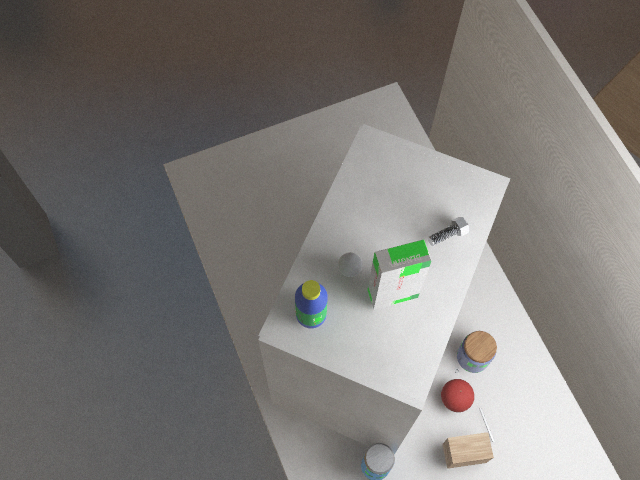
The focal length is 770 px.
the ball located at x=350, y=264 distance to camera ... 1.36 m.
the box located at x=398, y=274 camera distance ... 1.24 m.
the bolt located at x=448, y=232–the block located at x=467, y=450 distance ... 0.56 m.
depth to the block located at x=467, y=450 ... 1.70 m.
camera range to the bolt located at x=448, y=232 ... 1.41 m.
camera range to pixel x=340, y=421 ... 1.67 m.
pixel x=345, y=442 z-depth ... 1.78 m.
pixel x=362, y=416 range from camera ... 1.53 m.
